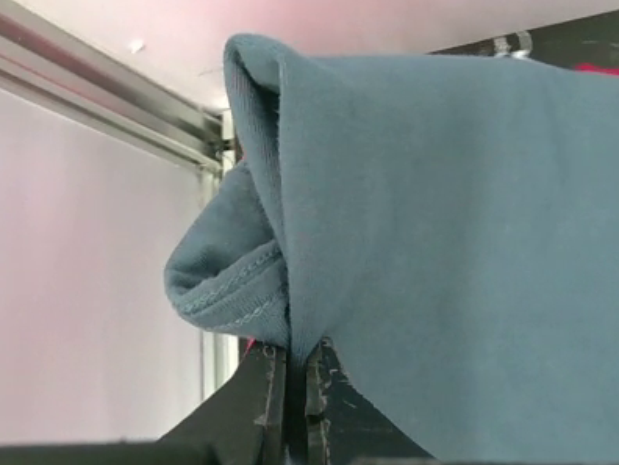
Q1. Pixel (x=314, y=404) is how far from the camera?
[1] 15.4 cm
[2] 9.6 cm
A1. 2

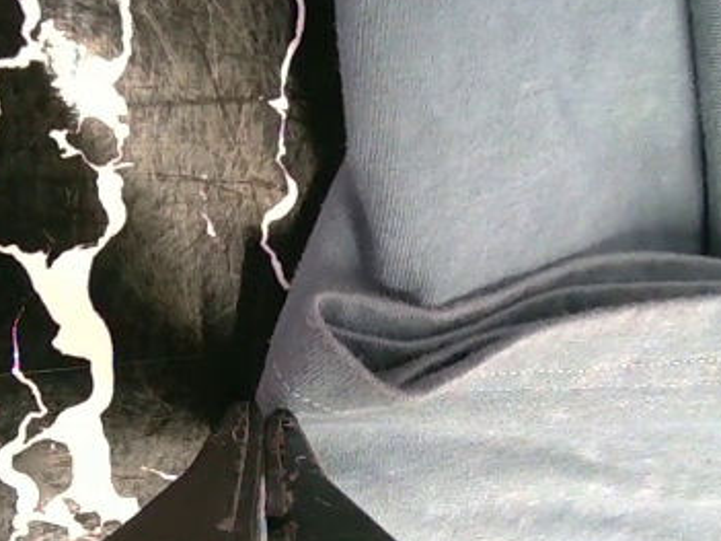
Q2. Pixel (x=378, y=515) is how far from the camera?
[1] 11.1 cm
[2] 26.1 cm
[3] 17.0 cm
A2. 3

